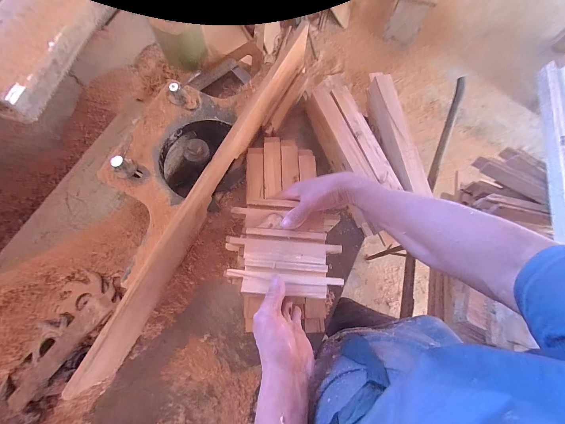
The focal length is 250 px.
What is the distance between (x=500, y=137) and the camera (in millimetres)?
1572

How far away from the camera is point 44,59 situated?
24.2cm

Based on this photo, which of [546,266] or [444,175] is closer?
[546,266]

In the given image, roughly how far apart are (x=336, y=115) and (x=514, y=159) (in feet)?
2.030

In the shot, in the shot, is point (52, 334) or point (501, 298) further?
point (52, 334)

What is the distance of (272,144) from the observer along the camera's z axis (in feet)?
1.921

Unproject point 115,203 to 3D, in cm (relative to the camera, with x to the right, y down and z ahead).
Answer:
(-38.2, -2.0, 57.7)

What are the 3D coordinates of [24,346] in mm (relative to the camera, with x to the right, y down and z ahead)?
(-501, 260, 490)

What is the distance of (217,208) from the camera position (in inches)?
22.68

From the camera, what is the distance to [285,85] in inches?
25.07

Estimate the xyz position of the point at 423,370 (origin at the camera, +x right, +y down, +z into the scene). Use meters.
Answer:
(0.142, 0.159, 0.255)

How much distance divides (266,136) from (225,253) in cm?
29.0

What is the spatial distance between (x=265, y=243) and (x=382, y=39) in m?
1.938

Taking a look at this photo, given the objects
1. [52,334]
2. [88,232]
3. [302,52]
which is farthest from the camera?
[302,52]

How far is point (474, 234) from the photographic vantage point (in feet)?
0.923

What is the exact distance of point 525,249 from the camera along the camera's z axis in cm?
26.1

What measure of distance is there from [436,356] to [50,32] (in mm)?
500

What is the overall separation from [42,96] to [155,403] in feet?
1.716

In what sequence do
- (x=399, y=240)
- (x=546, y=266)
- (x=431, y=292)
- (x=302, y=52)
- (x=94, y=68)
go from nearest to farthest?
(x=546, y=266)
(x=399, y=240)
(x=302, y=52)
(x=431, y=292)
(x=94, y=68)

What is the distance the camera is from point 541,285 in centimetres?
23.6

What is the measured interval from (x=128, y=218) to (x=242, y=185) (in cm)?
26.5

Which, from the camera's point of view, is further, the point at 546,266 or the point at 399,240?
the point at 399,240

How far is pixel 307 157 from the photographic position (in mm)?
579
